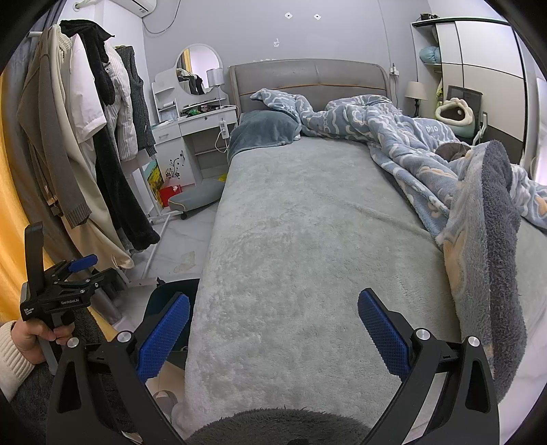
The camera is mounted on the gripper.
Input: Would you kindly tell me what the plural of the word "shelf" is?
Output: The plural of "shelf" is "shelves".
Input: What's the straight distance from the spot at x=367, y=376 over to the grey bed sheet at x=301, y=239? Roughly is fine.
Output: Roughly 0.27 m
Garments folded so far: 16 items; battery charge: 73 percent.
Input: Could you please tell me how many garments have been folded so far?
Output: So far, 16 garments have been folded.
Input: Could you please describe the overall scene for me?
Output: This is a bedroom with a large bed covered in a grey sheet, with a patterned blanket bunched along its right side. Clothes hang on the left near a white dressing table with a mirror. Black gripper fingers with blue tips are in the foreground, and a person's hand holds another such device at the left edge.
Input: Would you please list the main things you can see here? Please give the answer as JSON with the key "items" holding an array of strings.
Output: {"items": ["bed", "grey bed sheet", "patterned blanket", "headboard", "hanging clothes", "white dressing table", "mirror", "lamp", "dark open container", "gripper fingers with blue tips", "hand"]}
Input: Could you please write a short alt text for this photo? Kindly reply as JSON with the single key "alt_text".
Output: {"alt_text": "A bedroom seen past blue-tipped gripper fingers, with a large bed, hanging clothes and a mirror."}
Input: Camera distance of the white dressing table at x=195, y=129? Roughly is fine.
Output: Roughly 1.49 m
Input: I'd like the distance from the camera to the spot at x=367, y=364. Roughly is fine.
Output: Roughly 0.18 m
